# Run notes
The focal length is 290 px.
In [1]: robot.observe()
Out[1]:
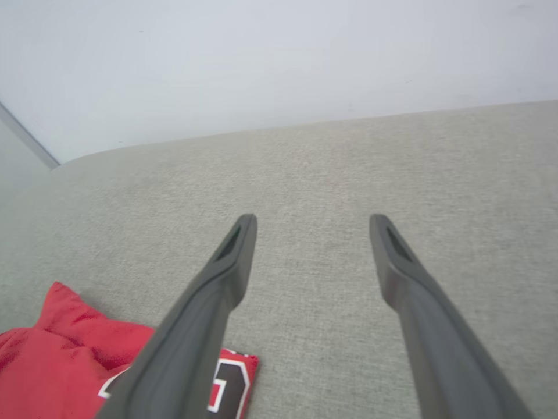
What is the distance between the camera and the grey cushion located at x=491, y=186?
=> About 22.3 cm
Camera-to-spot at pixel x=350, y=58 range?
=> About 48.3 cm
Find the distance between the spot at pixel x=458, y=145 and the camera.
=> About 27.7 cm
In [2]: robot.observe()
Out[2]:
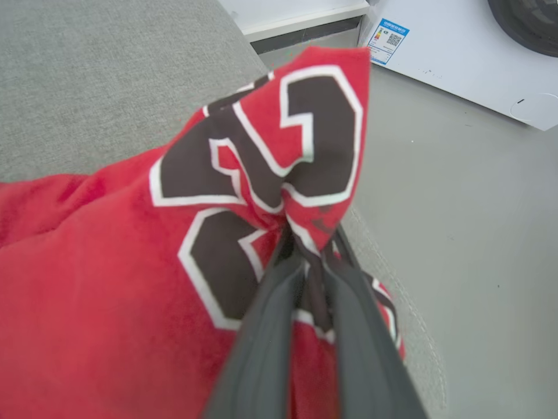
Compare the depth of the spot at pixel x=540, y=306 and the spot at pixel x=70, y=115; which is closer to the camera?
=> The spot at pixel x=70, y=115
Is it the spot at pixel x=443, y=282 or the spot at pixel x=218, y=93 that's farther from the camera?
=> The spot at pixel x=443, y=282
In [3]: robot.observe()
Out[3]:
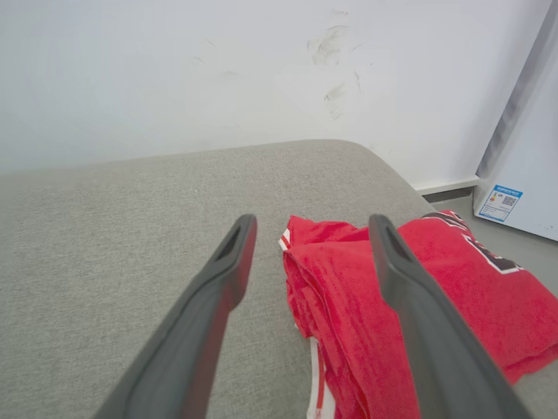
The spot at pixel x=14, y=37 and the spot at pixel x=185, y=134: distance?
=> About 27.6 cm
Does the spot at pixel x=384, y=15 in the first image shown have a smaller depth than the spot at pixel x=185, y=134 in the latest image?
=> Yes
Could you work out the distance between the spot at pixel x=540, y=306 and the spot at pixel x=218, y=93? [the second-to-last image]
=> About 75.6 cm
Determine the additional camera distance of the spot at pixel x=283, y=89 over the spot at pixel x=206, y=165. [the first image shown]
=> About 15.6 cm
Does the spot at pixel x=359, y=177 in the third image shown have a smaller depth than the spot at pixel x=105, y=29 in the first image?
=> Yes
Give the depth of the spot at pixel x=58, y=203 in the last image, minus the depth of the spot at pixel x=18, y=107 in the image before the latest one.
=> 15.5 cm
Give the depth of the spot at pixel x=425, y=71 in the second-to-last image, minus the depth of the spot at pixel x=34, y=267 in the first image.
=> 35.7 cm
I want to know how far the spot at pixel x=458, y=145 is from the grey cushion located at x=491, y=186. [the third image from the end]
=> About 7.2 cm
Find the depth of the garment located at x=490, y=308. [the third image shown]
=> About 17.1 cm
